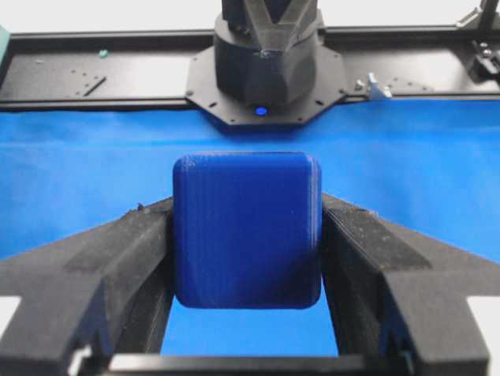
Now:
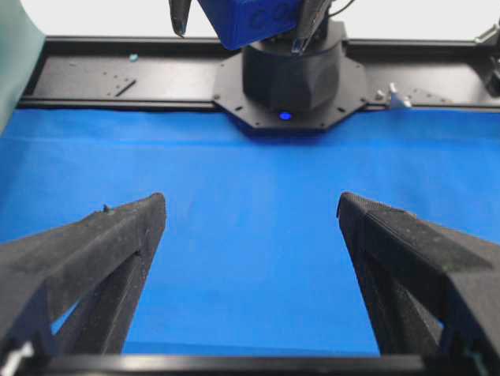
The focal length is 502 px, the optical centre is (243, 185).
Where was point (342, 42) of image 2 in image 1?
[318, 31]
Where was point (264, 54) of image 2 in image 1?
[237, 47]
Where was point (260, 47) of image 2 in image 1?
[233, 40]
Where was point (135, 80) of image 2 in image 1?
[105, 77]
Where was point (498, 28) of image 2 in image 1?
[479, 11]
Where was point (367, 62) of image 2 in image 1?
[346, 50]
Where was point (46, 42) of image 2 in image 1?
[11, 40]
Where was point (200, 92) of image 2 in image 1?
[173, 89]
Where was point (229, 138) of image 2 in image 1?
[203, 137]
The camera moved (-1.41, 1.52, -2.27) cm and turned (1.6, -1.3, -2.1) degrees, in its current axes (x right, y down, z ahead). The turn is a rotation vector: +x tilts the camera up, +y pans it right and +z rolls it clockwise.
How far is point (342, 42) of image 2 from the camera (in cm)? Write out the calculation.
Match in image 1: (318, 31)
Lens distortion: small
With the camera's turn undone = (318, 31) rotated by (-1.6, 1.3, 2.1) degrees = (334, 49)
Shift in x = 334 - 342 = -8 px, too small to triangulate
Depth ~ 73.2 cm
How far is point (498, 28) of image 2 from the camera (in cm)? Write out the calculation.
Match in image 1: (479, 11)
Lens distortion: small
With the camera's turn undone = (479, 11) rotated by (-1.6, 1.3, 2.1) degrees = (497, 34)
Shift in y = 34 - 28 = 6 px, too small to triangulate
Depth ~ 71.6 cm
